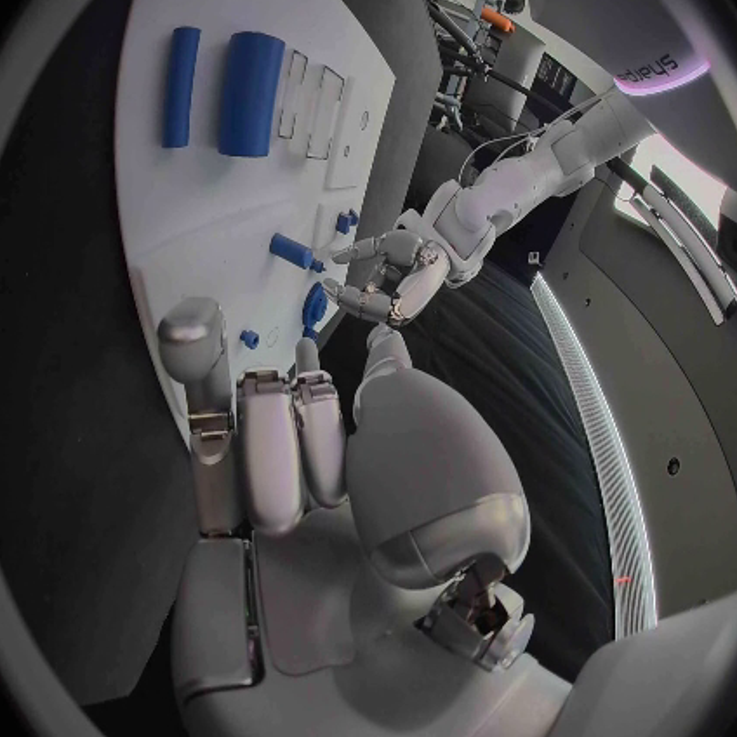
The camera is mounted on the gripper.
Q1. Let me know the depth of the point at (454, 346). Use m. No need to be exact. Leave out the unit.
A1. 1.2

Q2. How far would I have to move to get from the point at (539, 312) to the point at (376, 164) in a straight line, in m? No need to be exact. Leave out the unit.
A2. 3.1

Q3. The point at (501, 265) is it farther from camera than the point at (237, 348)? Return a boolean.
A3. true

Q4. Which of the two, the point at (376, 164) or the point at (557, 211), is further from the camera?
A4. point at (557, 211)

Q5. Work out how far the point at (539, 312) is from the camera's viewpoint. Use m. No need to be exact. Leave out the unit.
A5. 2.5

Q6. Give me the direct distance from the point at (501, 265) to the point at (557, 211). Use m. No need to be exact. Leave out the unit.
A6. 1.1

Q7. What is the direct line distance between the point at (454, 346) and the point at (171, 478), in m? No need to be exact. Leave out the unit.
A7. 1.3

